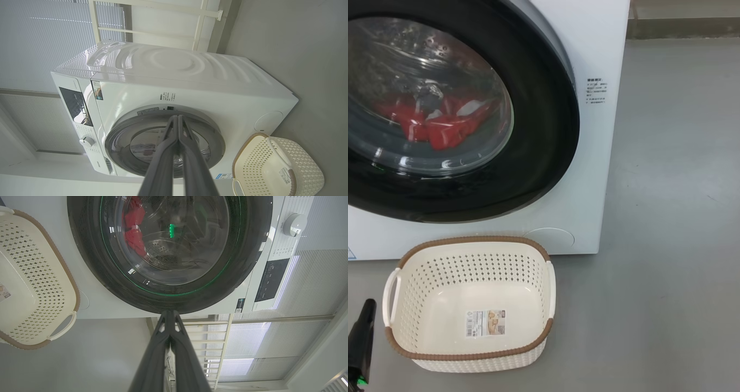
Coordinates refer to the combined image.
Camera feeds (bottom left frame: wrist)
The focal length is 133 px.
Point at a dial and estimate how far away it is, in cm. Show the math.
Location: (295, 224)
Edges: (289, 236), (299, 214)
Apparent span = sqrt((299 - 289)^2 + (236 - 214)^2) = 24 px
Physical span: about 5.9 cm
Depth = focal length * physical span / apparent span = 133 * 5.9 / 24 = 32.7 cm
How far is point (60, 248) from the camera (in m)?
0.383
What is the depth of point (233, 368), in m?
2.258
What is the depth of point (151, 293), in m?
0.433
